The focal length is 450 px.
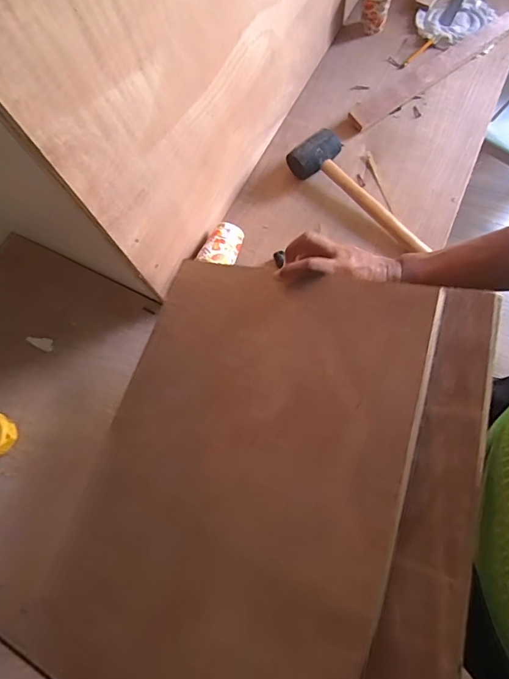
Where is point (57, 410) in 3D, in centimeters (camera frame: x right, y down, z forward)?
(-29.5, 9.4, 73.2)

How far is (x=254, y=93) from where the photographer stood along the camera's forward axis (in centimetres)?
65.3

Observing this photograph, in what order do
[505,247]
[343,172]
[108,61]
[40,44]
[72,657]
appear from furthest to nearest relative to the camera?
1. [343,172]
2. [72,657]
3. [505,247]
4. [108,61]
5. [40,44]

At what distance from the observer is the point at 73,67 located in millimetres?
353

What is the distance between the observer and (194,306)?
0.59m

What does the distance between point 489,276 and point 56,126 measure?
1.512 feet

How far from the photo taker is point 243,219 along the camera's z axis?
782 mm

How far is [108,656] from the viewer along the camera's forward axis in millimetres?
496

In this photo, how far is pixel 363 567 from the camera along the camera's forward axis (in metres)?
0.40

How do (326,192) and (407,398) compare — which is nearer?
(407,398)

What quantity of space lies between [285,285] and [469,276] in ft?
0.68

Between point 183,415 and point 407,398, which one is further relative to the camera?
point 183,415

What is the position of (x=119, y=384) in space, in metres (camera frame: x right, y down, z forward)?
(-0.205, 0.057, 0.729)

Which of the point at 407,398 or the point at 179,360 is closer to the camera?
the point at 407,398

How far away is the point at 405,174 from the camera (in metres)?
0.76

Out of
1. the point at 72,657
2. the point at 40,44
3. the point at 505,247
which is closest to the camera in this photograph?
the point at 40,44

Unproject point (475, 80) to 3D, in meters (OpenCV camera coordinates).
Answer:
(0.450, -0.525, 0.799)

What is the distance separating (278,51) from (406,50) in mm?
358

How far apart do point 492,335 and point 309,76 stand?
2.160 feet

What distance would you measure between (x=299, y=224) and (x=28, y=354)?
1.606ft

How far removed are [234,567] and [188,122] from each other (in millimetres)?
493

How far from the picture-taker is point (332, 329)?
47.8 cm

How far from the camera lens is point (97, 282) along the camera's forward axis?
0.78m
